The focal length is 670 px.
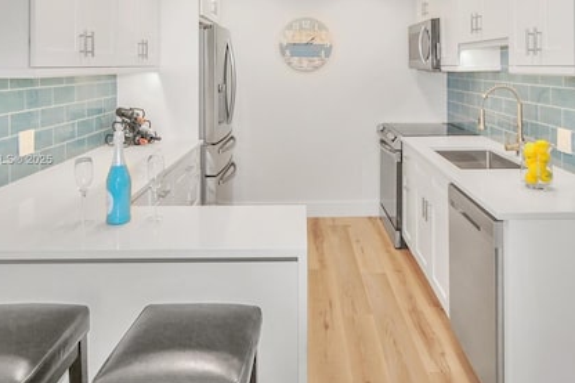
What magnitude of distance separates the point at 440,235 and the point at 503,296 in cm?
125

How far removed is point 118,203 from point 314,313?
6.11 ft

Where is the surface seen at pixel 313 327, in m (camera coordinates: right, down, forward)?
(0.14, 0.73, 3.67)

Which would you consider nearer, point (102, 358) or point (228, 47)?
point (102, 358)

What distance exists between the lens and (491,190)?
2.88 meters

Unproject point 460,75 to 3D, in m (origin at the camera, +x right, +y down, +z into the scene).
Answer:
(1.50, -1.00, 5.69)

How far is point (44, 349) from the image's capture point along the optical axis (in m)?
1.72

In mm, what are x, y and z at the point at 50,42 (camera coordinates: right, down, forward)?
(-982, -620, 2805)

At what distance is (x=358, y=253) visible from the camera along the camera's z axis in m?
5.13

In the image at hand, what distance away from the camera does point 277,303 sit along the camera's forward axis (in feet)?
7.44

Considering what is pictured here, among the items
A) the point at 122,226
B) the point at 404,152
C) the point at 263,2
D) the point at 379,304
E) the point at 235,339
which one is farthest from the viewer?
the point at 263,2

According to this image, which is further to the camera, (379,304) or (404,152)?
(404,152)

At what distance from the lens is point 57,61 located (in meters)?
2.88

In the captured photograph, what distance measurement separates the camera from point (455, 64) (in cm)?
464

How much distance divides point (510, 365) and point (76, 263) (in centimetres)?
160

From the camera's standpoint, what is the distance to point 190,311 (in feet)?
6.46

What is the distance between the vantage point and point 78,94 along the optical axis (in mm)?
4086

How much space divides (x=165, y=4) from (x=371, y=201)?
2731mm

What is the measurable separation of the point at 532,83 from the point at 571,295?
5.94 feet

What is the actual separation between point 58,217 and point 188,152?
6.25 feet

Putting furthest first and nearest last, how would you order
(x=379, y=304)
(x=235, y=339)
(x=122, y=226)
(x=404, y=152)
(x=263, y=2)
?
(x=263, y=2)
(x=404, y=152)
(x=379, y=304)
(x=122, y=226)
(x=235, y=339)

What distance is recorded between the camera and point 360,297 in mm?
4148

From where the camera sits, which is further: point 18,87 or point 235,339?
point 18,87
